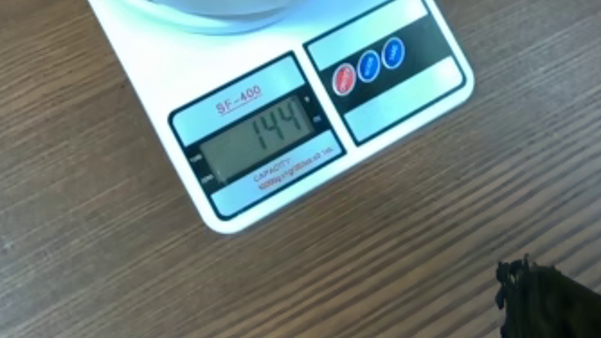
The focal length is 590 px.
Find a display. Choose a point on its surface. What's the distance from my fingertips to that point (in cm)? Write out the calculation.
Where the fingertips would meet: pixel (240, 290), depth ≈ 9.5 cm
Display: pixel (274, 128), depth ≈ 27.3 cm
Ahead = object depth - fingertip depth = 27.3 - 9.5 = 17.8 cm
Right of the fingertips ≈ 1.4 cm
Down from the fingertips ≈ -1.3 cm
Total distance = √(ahead² + right² + down²) = √(17.8² + 1.4² + (-1.3)²) = 17.9 cm
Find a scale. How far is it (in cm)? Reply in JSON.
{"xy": [283, 92], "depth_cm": 27.6}
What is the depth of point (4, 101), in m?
0.283
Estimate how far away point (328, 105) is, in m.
0.279
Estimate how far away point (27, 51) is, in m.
0.290
